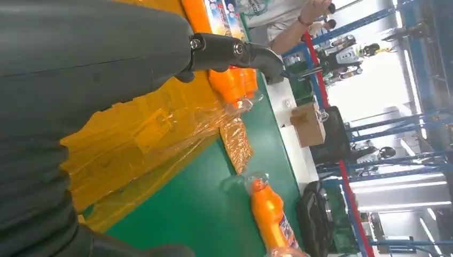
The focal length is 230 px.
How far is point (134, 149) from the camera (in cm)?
29.3
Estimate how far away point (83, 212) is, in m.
0.22
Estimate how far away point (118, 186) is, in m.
0.26
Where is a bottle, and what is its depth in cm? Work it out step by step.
Location: (275, 230)
Endpoints: (255, 218), (283, 208)
Size in the image = √((283 − 255)² + (218 − 208)²) = 30 px
Real size ≈ 6.9 cm
Distance = focal length × real size ÷ size in the image = 230 × 6.9 ÷ 30 = 52.9 cm
